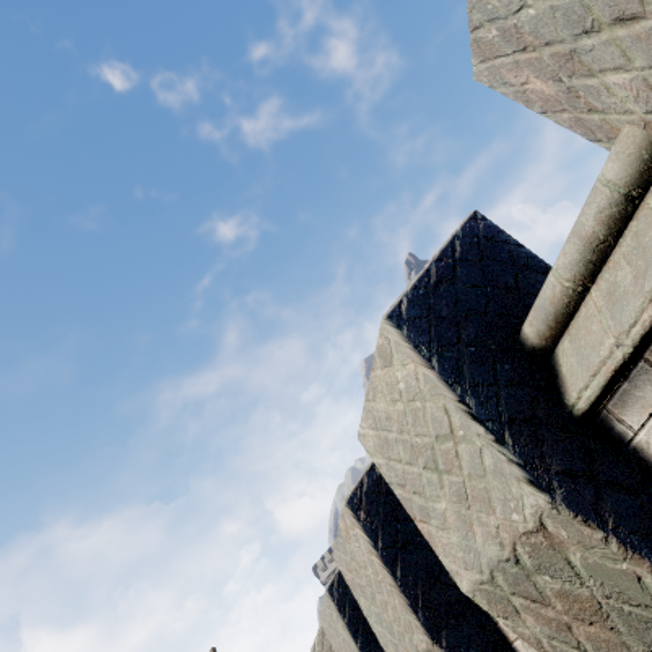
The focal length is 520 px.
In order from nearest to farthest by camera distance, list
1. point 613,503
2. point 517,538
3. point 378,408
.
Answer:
point 613,503, point 517,538, point 378,408

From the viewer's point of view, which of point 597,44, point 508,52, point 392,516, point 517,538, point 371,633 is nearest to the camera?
point 597,44

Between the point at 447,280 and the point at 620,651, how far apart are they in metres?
1.93

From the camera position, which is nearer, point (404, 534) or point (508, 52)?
point (508, 52)

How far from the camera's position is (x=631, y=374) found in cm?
238

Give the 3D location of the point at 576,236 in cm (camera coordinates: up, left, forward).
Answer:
(41, -109, 233)

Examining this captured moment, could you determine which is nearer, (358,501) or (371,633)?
(358,501)

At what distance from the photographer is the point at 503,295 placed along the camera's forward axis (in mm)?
3162

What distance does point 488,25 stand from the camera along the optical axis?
6.52 feet

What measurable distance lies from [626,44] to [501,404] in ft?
5.52

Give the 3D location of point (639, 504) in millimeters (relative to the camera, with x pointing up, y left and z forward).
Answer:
(-721, -1311, 2411)

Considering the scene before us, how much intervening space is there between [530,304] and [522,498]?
1129mm

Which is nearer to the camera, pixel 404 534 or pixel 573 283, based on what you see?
pixel 573 283

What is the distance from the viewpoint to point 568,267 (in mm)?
2426

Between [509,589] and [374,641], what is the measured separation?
13.7 feet

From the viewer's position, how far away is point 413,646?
4628 mm

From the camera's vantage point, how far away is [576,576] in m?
2.59

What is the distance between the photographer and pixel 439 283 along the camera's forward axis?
3191mm

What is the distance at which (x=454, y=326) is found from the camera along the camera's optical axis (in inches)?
117

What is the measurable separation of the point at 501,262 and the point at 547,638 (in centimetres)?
206

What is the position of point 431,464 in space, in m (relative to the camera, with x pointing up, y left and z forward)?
(-0.75, -0.59, 3.14)

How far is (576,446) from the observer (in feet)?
8.41

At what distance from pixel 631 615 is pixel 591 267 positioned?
1.50 metres
